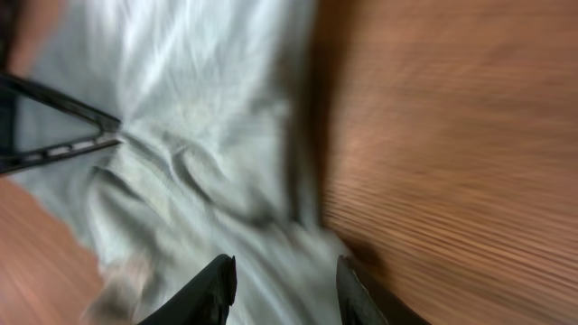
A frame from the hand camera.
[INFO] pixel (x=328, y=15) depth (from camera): 126 mm
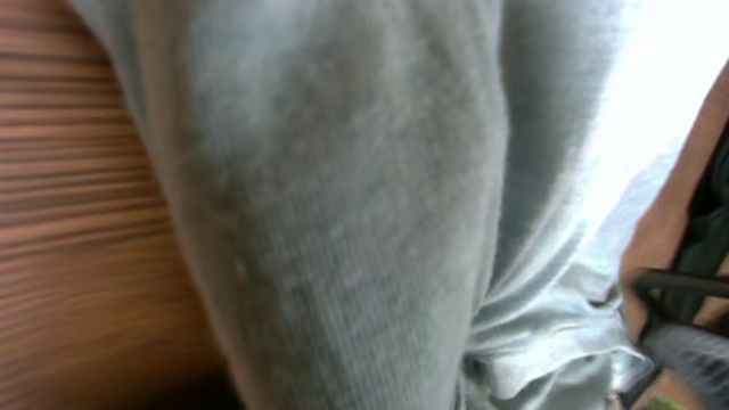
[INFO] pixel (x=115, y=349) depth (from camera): 65 mm
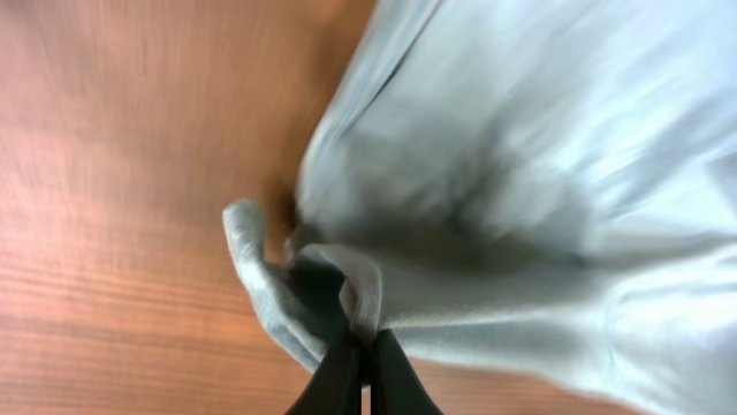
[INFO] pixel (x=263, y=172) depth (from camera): 150 mm
